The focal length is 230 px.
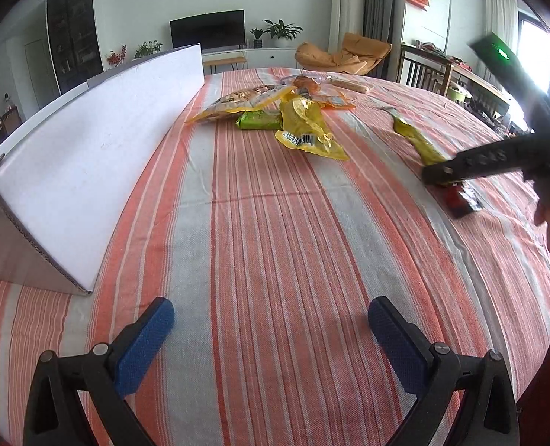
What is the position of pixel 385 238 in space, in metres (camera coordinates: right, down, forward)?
(0.074, 0.010, 0.141)

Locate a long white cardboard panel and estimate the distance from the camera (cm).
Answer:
(92, 156), 11.2 cm

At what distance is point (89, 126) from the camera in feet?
0.342

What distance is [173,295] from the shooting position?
11.2 cm

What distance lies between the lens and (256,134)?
0.768 feet

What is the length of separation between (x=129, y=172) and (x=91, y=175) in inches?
2.19

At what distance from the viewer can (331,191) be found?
171 millimetres

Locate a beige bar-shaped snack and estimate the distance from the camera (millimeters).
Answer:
(351, 86), 387 millimeters

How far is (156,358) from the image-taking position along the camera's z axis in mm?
88

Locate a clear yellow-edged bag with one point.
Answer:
[237, 103]

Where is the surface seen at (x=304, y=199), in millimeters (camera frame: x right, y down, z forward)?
(21, -17, 164)

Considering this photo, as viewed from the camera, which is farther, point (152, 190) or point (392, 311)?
point (152, 190)

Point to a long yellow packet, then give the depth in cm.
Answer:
(305, 129), 20.1 cm

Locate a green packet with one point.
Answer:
(257,121)

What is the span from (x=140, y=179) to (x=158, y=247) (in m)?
0.092

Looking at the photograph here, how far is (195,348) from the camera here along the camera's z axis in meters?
0.094

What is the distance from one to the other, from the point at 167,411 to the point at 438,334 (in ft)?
0.483

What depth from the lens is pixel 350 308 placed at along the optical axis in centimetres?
10.9

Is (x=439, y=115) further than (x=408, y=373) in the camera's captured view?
Yes

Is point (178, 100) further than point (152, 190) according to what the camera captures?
Yes

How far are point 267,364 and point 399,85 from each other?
749 mm

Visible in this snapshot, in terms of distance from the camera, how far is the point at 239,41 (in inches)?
81.58
